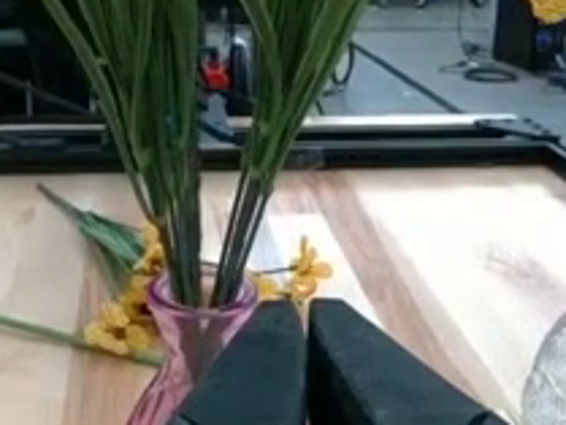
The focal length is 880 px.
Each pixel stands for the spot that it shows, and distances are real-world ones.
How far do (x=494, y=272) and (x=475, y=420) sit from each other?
1.780 feet

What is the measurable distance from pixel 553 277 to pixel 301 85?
380 millimetres

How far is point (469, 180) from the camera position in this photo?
0.791 meters

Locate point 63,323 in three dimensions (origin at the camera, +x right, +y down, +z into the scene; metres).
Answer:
(-0.129, 0.065, 0.505)

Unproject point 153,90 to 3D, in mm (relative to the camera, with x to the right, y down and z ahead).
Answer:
(-39, -36, 260)

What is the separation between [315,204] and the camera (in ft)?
2.341

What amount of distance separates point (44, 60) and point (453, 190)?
1.752ft

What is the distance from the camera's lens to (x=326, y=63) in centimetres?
26.9

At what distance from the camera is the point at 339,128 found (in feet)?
2.828

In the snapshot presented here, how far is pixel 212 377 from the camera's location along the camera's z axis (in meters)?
0.081

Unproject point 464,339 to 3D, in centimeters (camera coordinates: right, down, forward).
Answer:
(10.2, 7.2, 51.2)

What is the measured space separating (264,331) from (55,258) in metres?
0.522

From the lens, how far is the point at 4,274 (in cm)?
56.0

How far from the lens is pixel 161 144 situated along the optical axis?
267 mm

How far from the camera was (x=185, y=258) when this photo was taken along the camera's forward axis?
28.1cm

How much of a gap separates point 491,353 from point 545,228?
0.214 meters

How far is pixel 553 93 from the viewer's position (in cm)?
455.0

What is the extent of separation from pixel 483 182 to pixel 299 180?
0.530 feet
